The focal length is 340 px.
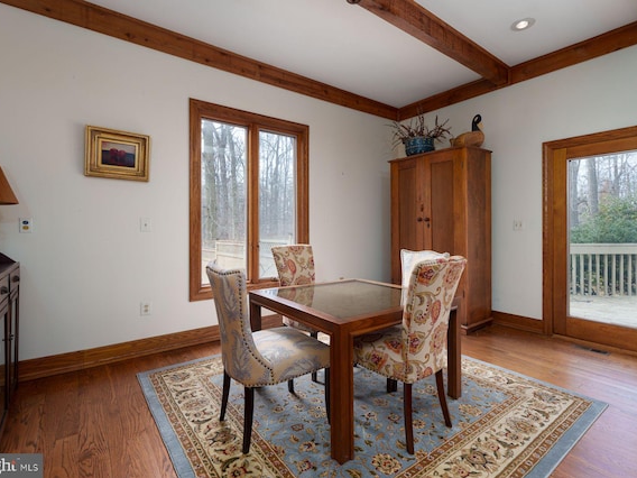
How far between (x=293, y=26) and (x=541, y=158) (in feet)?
9.01

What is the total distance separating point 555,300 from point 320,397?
2668 millimetres

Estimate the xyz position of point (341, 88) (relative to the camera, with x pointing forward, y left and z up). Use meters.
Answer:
(4.12, -0.29, 1.86)

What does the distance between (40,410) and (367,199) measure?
3.77m

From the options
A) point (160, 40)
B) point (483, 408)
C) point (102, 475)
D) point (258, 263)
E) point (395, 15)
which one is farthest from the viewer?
point (258, 263)

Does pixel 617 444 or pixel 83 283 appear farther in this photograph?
pixel 83 283

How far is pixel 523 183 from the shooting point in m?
3.57

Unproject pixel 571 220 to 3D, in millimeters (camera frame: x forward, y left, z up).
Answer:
(3243, -2481, 181)

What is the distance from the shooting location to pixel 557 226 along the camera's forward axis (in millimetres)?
3318

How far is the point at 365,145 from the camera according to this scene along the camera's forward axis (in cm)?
450

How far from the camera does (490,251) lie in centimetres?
381

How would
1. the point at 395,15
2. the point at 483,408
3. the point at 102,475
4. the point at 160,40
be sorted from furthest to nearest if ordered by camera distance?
the point at 160,40 > the point at 395,15 > the point at 483,408 > the point at 102,475

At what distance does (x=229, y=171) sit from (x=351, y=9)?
183cm

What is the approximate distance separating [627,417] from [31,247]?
13.3ft

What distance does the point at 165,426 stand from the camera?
6.18 feet

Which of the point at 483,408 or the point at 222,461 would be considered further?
the point at 483,408

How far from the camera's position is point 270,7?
2.59m

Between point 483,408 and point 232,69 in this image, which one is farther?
point 232,69

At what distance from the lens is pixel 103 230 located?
2.75 metres

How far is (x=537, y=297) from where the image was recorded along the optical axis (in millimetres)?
3452

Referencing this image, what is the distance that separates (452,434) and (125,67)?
11.6 feet

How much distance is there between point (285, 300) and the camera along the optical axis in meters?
2.05

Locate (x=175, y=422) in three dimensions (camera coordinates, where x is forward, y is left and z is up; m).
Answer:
(1.93, 0.81, -1.05)
